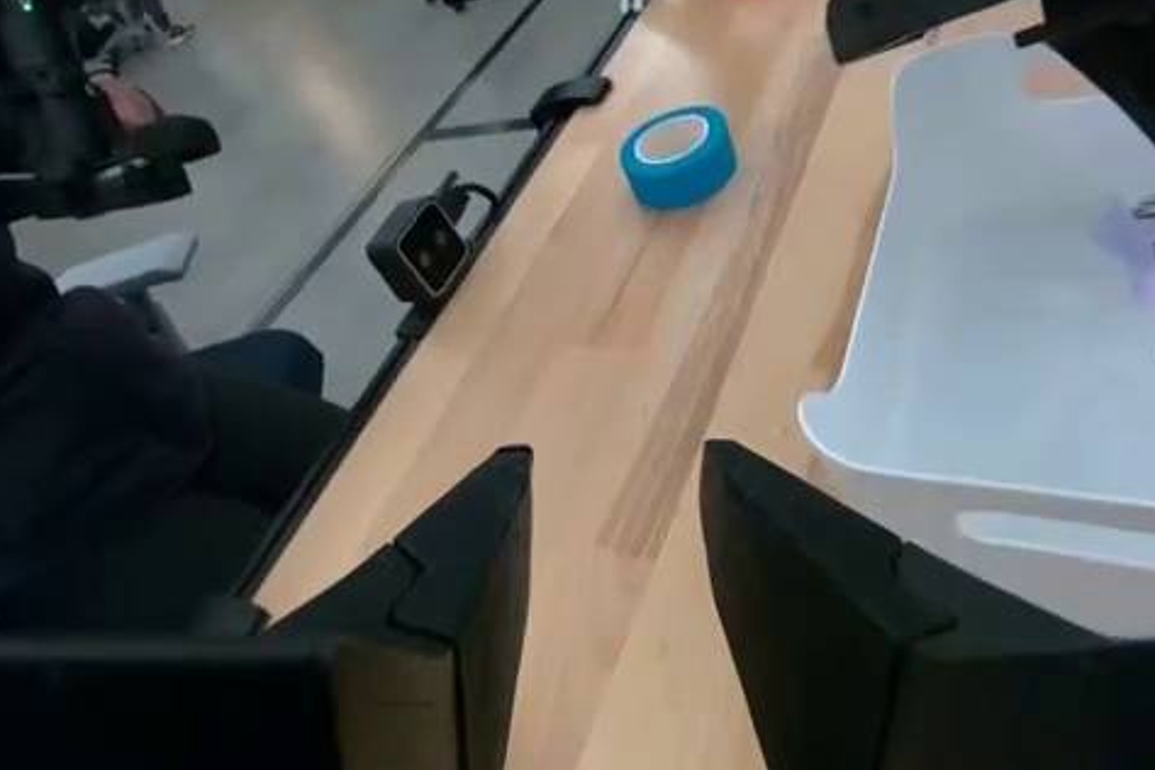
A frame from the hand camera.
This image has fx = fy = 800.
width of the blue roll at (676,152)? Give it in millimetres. About 60 mm
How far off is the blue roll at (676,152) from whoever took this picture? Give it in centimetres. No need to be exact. About 44 cm
